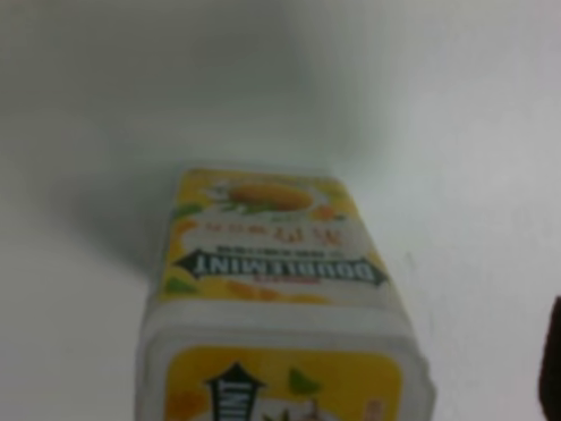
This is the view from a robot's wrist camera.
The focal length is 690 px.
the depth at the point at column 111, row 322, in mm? Roughly 179 millimetres.
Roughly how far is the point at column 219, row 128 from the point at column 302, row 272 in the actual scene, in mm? Roughly 61 millimetres.
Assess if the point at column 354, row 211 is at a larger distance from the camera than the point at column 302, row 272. Yes.
